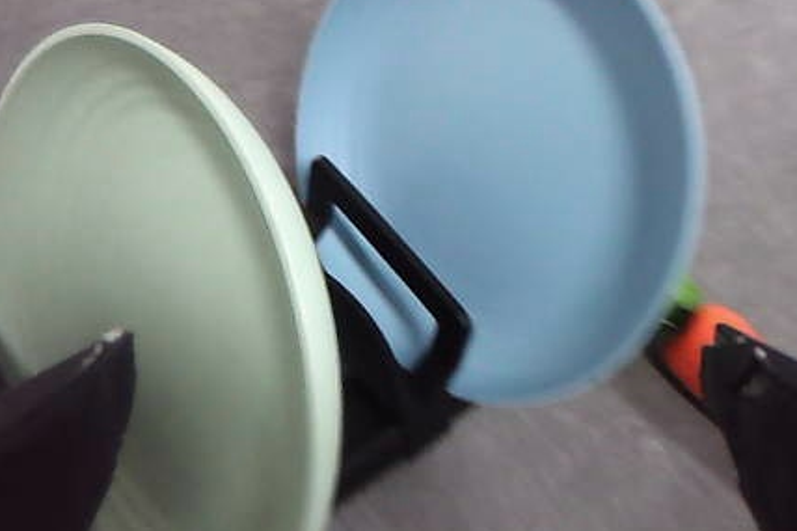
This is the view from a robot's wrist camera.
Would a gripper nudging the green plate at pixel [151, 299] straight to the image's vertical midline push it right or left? Right
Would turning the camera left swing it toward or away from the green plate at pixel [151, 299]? Toward
